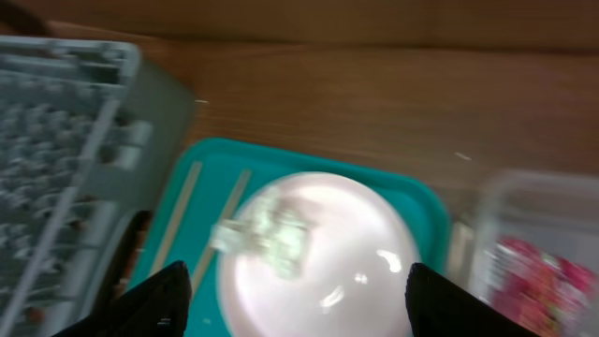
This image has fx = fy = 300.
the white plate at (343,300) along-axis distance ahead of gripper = 129 millimeters.
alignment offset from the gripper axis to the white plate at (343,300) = 42 millimeters right and 153 millimeters down.
